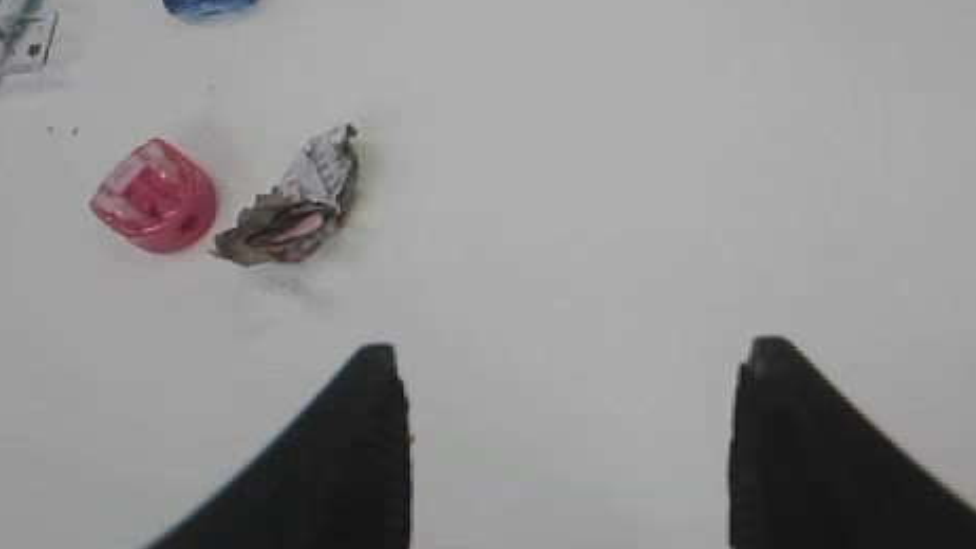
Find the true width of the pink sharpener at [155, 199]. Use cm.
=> 4.1 centimetres
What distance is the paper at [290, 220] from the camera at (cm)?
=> 36.0 centimetres
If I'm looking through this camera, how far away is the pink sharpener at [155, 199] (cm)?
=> 38.1 centimetres
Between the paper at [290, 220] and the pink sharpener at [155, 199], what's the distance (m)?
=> 0.059 metres
